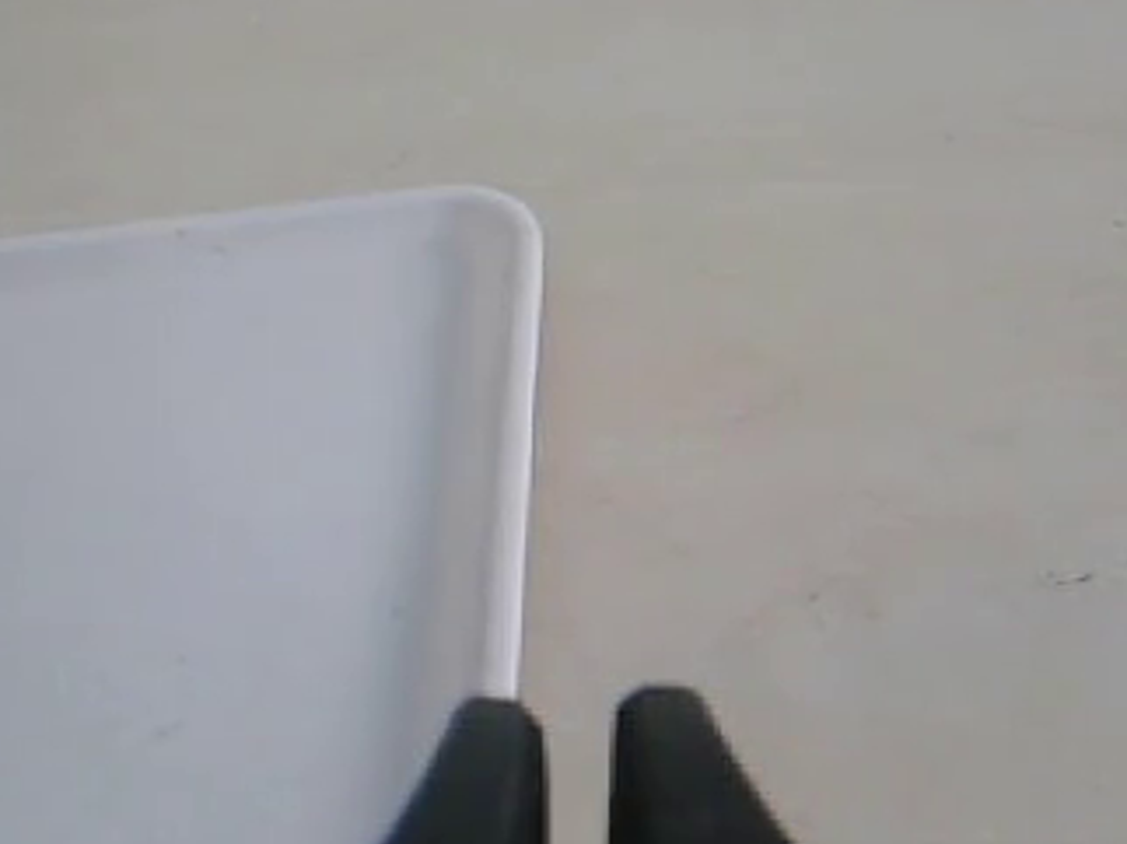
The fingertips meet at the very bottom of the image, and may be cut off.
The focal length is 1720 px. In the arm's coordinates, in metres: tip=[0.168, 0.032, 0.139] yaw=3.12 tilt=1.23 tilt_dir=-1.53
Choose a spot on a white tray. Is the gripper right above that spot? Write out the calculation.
White tray: pixel (96, 586)
Spot straight below the gripper: below the picture
Gap right in the picture ≈ -0.134 m
Gap up in the picture ≈ 0.191 m
Picture right, in the arm's axes = (cos(yaw), sin(yaw)) = (cos(3.12), sin(3.12)) = (-1.000, 0.022)
Picture up, in the arm's axes = (-sin(yaw), cos(yaw)) = (-0.022, -1.000)
Move = gap right · picture right + gap up · picture up = -0.134 · (-1.000, 0.022) + 0.191 · (-0.022, -1.000) = (0.130, -0.194) m
Target = tip + move = (0.168, 0.032) + (0.130, -0.194) = (0.298, -0.162) m
Distance to move = √(0.130² + (-0.194)²) = 0.234 m
Lined up (within 0.02 m)? 0.234 ≥ 0.02, so no
